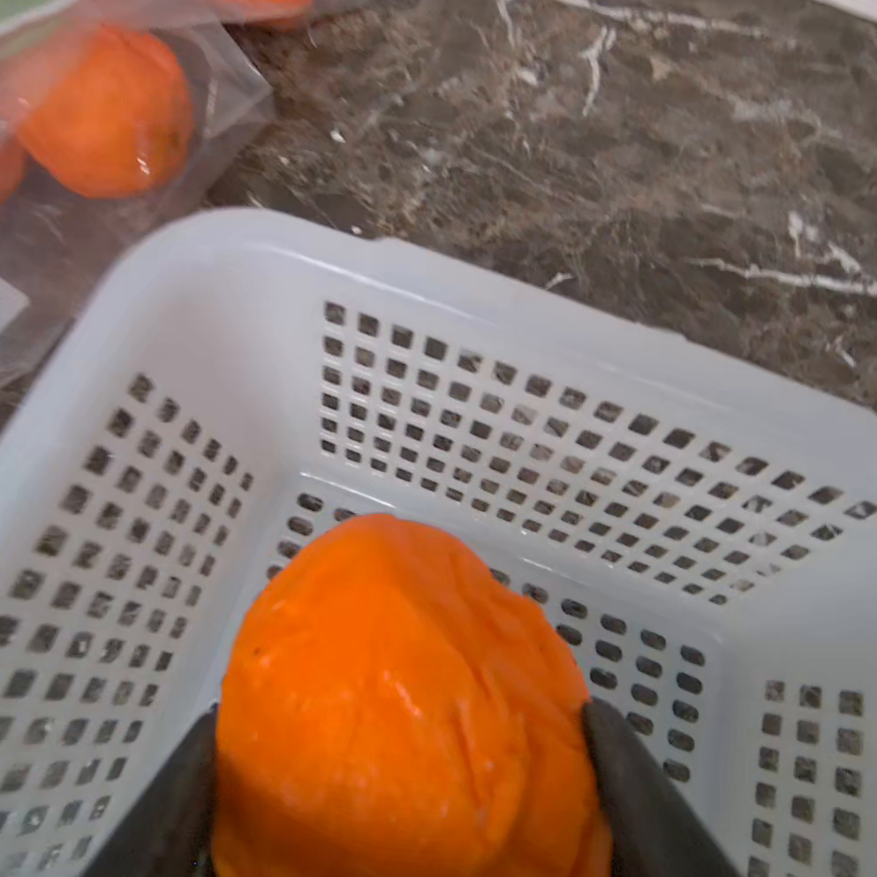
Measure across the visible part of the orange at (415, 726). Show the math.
True span ≈ 5.0 cm
Endpoints: (217, 726), (580, 726)
Span in pixels = 580 − 217 = 363 px
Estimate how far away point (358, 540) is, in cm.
8.9
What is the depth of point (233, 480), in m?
0.213
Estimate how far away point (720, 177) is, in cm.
32.2
